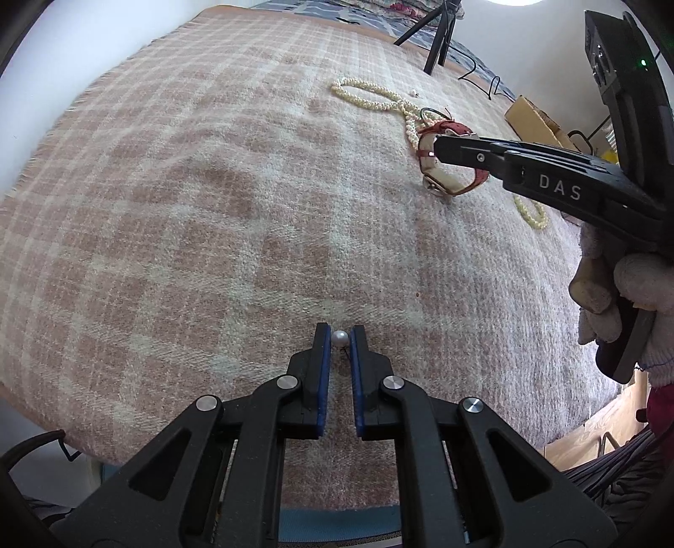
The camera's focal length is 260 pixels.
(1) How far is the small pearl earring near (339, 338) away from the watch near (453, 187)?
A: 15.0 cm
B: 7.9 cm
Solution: A
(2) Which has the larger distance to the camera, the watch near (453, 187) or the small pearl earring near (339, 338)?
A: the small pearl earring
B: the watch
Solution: B
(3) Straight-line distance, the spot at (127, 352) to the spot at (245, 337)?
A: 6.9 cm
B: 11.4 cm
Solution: A
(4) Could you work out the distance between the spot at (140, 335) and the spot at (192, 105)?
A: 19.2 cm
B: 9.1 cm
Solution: A
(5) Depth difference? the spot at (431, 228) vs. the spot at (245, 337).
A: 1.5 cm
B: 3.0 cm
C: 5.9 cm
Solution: C
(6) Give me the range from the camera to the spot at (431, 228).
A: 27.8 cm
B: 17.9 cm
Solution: B
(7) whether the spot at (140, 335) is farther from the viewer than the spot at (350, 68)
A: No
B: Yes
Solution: A
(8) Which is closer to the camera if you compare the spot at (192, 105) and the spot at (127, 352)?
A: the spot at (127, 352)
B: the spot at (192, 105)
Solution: A
